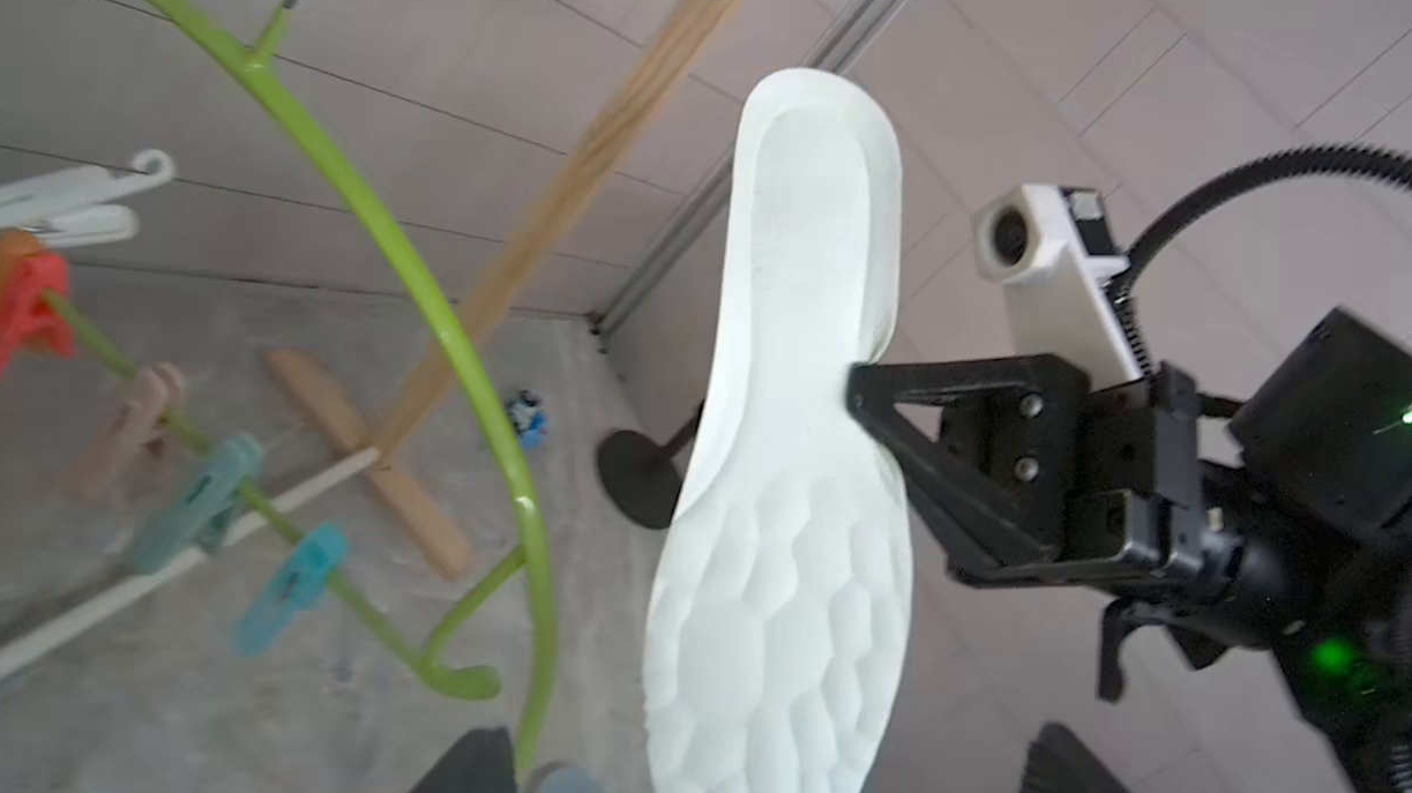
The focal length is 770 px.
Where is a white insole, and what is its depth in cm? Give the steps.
Position in the image: (779, 607)
Endpoints: (689, 466), (905, 507)
Span in the image = √((905 - 689)² + (507 - 466)²) = 220 px
Real span ≈ 7.2 cm
Depth = focal length · real span / span in the image = 770 · 7.2 / 220 = 25.2 cm
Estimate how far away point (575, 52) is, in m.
0.69
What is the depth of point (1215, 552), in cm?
27.4
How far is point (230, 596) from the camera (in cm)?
48.7
